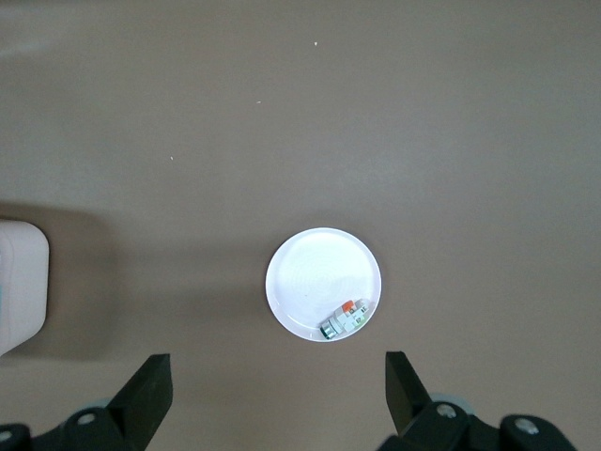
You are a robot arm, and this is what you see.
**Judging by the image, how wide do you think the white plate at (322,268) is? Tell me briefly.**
The real width of the white plate at (322,268) is roughly 7.2 inches.

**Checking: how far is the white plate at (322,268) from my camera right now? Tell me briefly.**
The estimated depth of the white plate at (322,268) from the camera is 23.3 inches.

